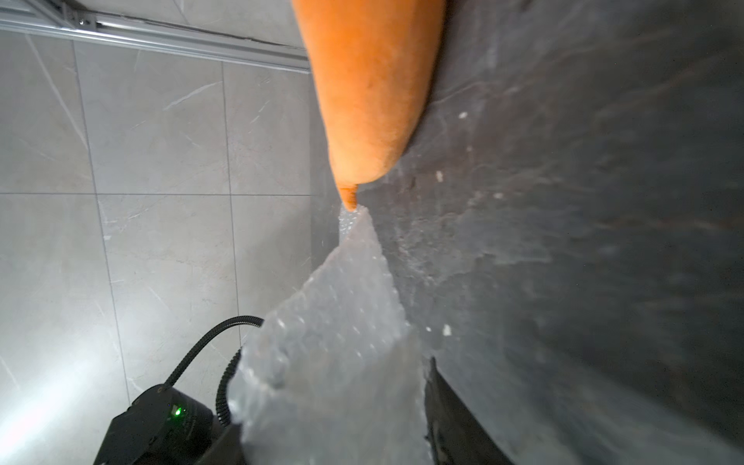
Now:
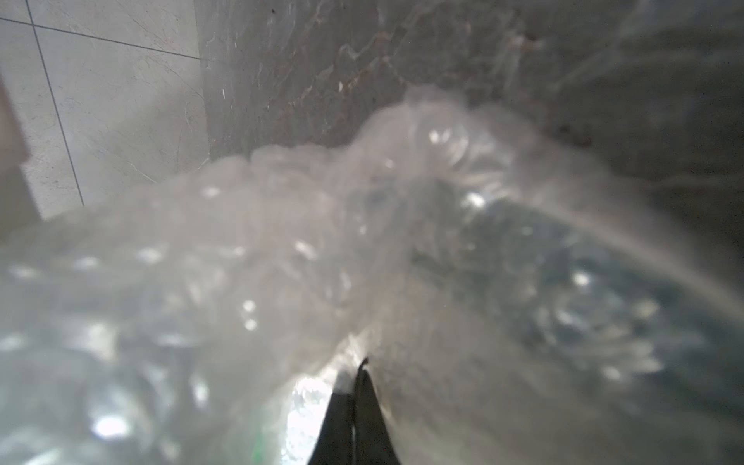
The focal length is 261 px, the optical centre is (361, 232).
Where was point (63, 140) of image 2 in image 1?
[233, 253]
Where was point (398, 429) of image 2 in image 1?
out of view
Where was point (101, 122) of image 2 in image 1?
[253, 241]
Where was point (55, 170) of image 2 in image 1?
[227, 270]
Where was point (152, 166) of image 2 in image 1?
[276, 264]
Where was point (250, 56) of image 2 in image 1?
[336, 246]
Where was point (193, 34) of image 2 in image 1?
[307, 181]
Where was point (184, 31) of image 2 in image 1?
[303, 181]
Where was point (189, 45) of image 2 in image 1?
[304, 188]
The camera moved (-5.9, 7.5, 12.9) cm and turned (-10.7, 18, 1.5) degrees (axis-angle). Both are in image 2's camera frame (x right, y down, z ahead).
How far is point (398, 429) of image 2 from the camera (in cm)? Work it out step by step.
Match in image 1: out of view, so can't triangulate
Depth by eye ≈ 8.9 cm
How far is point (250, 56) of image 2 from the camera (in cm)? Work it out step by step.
Match in image 1: (336, 246)
Lens distortion: small, but non-square pixels can throw off triangulation
Depth by eye ≈ 18.6 cm
